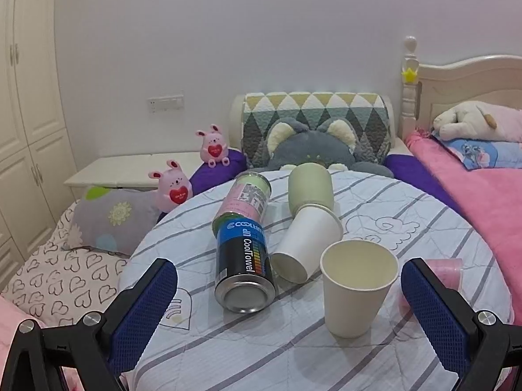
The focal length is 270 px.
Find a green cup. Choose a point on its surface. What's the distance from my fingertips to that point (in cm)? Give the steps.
Where the fingertips would meet: at (286, 253), depth ≈ 13.1 cm
Green cup: at (309, 181), depth ≈ 42.8 cm
Ahead = object depth − fingertip depth = 42.8 − 13.1 = 29.7 cm
Right of the fingertips ≈ 3.5 cm
Down from the fingertips ≈ -3.6 cm
Distance = √(ahead² + right² + down²) = √(29.7² + 3.5² + (-3.6)²) = 30.1 cm
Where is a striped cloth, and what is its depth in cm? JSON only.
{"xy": [265, 389], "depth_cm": 19.2}
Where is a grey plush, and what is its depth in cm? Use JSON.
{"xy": [309, 145], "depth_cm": 103.4}
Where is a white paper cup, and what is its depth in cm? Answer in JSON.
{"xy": [360, 271], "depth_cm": 25.5}
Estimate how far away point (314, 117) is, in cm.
114.3
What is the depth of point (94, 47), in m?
1.195
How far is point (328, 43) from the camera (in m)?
1.152
